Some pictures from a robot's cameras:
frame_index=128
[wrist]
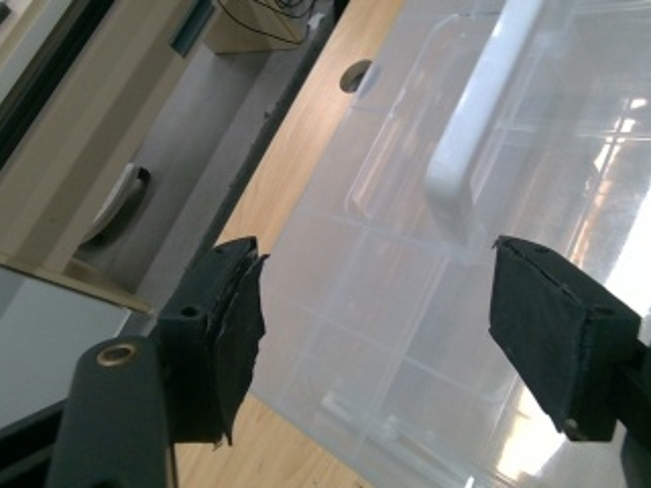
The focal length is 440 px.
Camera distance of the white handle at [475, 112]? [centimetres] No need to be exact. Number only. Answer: 14
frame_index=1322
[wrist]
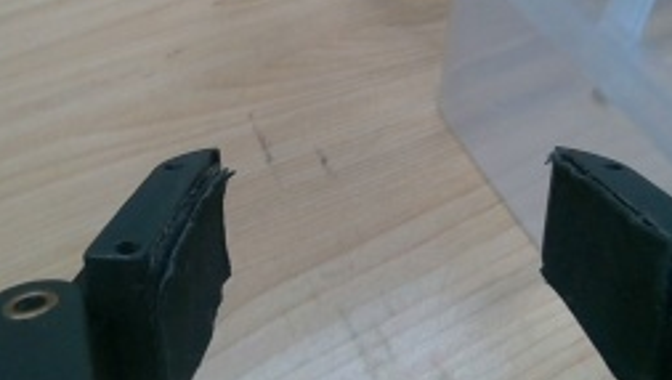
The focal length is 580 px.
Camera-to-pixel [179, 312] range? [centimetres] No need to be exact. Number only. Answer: 8
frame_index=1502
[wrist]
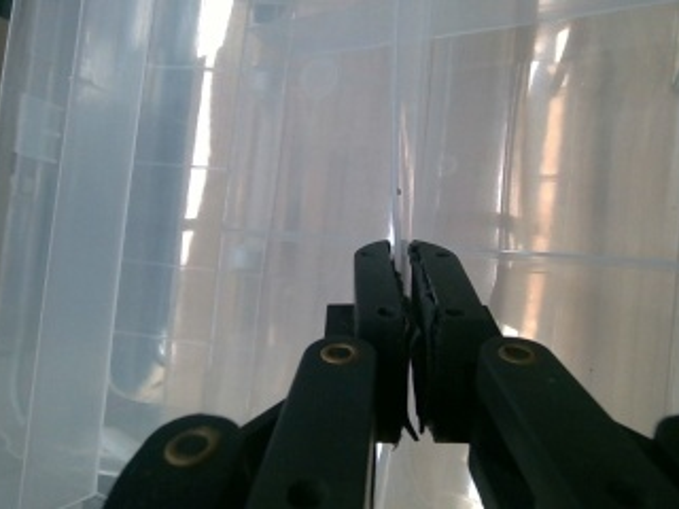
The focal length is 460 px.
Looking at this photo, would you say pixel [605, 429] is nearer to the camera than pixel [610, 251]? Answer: Yes.
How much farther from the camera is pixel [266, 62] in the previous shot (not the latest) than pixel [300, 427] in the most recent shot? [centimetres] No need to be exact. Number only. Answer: 22
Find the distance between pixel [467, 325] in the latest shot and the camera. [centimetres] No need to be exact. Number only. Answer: 8
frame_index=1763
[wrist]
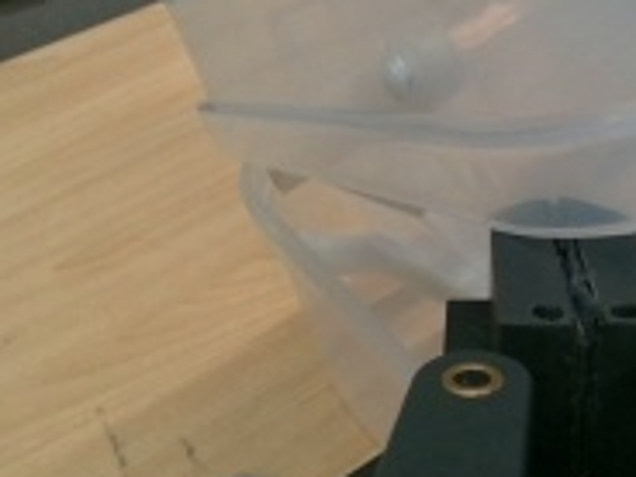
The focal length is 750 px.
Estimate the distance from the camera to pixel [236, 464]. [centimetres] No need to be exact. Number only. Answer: 27
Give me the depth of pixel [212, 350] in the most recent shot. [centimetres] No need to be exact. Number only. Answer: 31
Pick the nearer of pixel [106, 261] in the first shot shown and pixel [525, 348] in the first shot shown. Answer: pixel [525, 348] in the first shot shown
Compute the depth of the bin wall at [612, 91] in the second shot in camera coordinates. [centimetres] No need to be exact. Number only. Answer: 14
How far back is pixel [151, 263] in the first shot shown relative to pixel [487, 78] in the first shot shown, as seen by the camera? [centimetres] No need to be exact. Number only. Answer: 146
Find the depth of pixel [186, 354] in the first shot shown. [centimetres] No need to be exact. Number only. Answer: 7
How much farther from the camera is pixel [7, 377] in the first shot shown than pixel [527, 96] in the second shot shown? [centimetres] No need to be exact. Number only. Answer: 104
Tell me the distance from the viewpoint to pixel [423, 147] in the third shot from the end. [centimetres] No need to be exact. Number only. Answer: 25
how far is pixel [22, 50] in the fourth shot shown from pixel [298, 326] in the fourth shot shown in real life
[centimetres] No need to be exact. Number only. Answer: 148
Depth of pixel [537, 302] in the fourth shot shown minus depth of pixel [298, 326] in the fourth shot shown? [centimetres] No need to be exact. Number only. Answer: -22
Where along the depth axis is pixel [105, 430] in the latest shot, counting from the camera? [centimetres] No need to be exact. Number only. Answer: 29
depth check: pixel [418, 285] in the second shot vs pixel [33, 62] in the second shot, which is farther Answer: pixel [33, 62] in the second shot
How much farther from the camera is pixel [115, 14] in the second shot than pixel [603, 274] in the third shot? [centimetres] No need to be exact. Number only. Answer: 5
